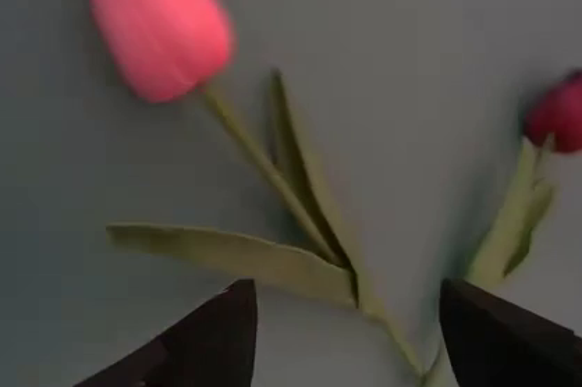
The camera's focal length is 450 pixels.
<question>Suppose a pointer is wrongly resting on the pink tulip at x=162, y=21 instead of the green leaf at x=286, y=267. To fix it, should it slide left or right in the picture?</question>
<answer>right</answer>
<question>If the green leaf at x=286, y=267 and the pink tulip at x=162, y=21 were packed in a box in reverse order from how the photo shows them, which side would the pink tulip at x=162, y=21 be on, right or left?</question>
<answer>right</answer>
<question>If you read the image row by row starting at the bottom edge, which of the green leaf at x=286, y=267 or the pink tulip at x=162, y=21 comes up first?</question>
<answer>the green leaf</answer>
